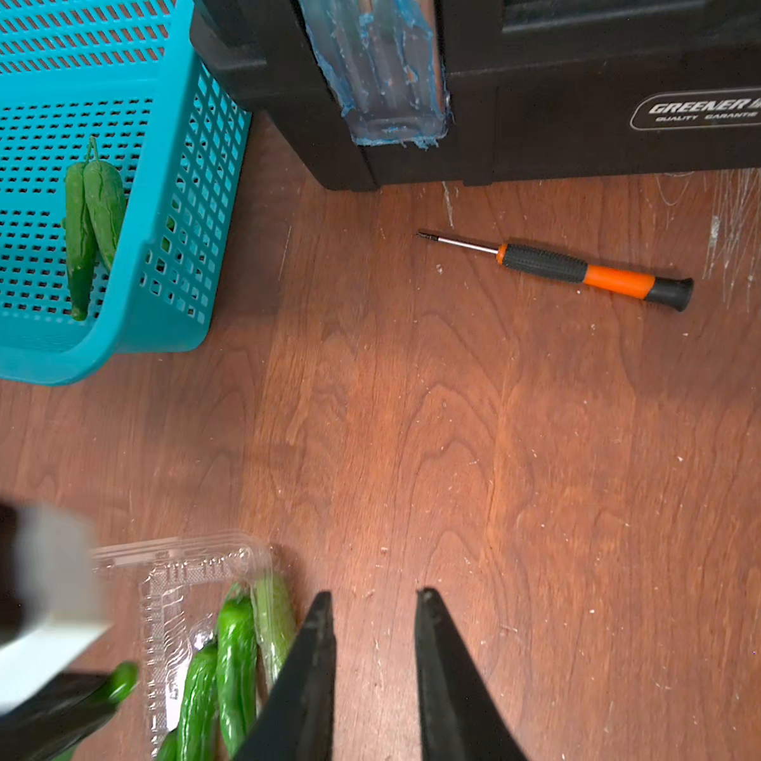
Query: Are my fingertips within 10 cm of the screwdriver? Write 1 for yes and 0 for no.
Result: 0
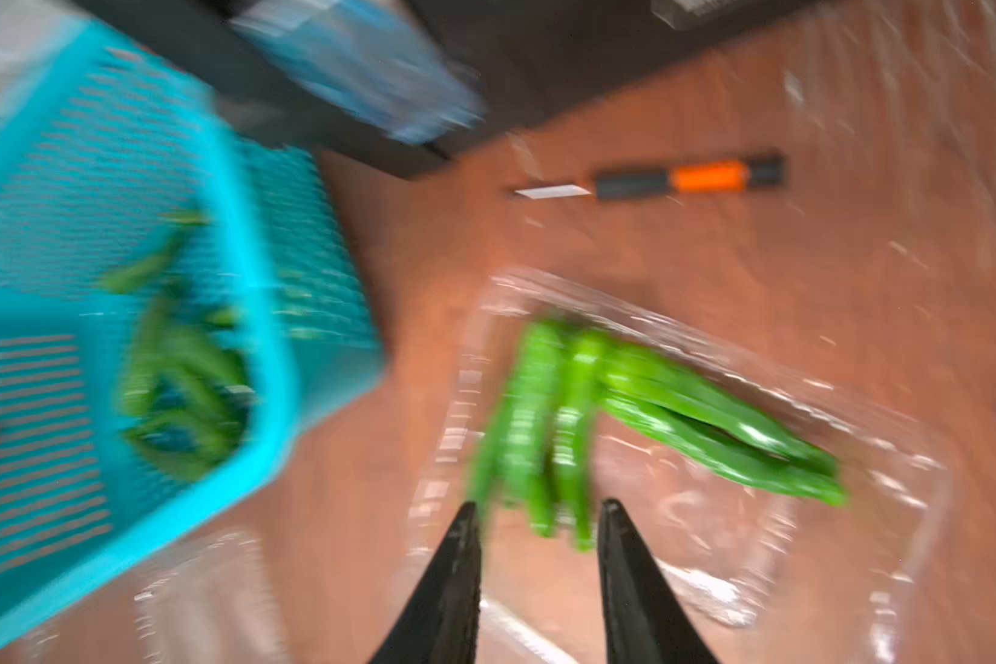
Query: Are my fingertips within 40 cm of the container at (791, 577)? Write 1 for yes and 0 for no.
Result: 1
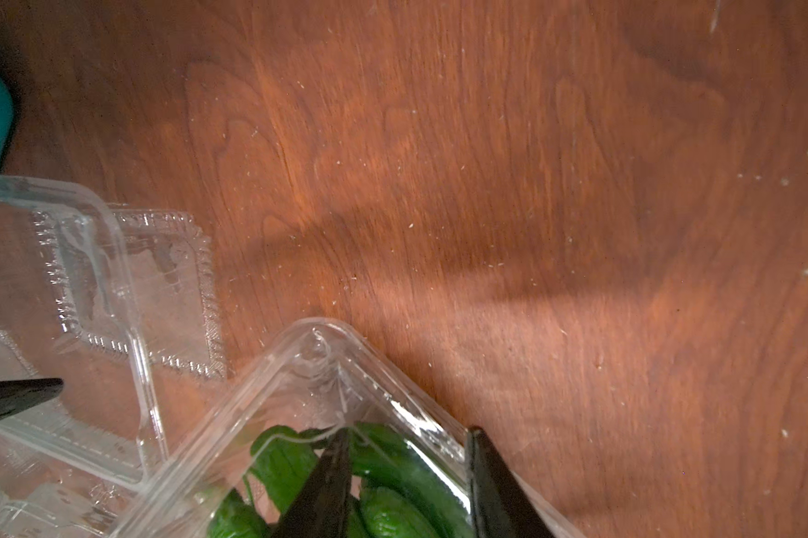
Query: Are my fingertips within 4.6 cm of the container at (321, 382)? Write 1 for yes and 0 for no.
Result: 0
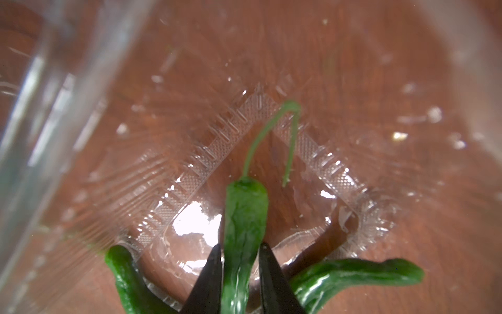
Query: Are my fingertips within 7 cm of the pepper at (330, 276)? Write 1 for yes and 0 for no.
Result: 1
